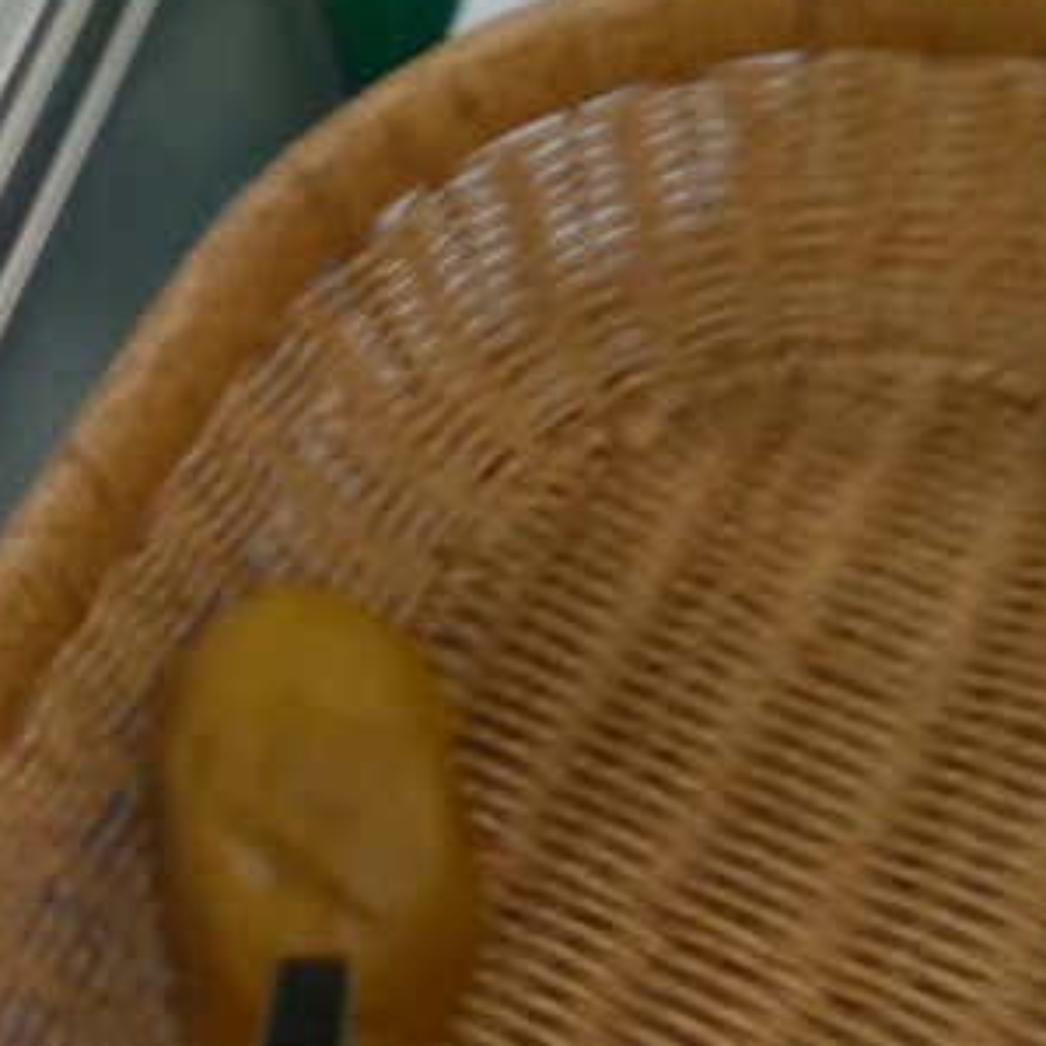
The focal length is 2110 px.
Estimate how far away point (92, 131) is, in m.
0.618
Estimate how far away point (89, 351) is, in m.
0.668
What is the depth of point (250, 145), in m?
0.740
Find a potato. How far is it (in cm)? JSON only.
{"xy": [309, 809], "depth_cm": 34.3}
